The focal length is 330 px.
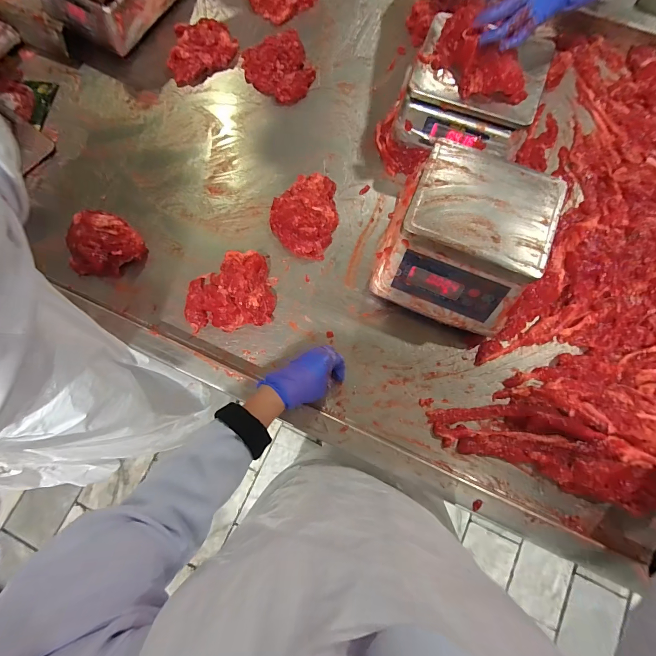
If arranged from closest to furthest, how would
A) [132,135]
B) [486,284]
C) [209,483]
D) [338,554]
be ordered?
[338,554] → [209,483] → [486,284] → [132,135]

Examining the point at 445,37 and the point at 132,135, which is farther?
the point at 132,135

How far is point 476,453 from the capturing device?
1.739ft

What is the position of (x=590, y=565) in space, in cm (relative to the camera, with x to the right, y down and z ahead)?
(37.0, 33.5, 46.3)

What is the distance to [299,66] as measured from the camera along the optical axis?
27.91 inches

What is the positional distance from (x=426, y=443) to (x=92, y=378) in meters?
0.521

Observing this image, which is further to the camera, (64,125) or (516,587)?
(516,587)

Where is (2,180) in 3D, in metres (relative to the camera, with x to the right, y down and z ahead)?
(-0.346, -0.157, 0.349)

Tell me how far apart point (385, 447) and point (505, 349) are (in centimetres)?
27.6

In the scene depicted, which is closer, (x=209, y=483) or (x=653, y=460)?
(x=209, y=483)

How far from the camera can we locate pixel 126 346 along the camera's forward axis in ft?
1.764

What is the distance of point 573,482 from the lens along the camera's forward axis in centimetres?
50.8

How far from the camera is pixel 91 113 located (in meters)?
0.693

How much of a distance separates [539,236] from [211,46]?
30.00 inches

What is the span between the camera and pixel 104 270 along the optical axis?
0.583 metres

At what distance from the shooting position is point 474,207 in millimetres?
478

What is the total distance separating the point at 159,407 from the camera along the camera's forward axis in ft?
2.114

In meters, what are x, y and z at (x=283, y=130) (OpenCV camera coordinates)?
(-0.095, -0.418, 0.695)

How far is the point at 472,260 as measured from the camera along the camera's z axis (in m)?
0.474

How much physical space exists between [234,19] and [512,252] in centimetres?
81.9

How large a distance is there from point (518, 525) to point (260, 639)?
1.537 ft

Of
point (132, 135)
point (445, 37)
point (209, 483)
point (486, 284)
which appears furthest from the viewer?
point (132, 135)

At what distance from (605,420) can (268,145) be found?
2.589 feet
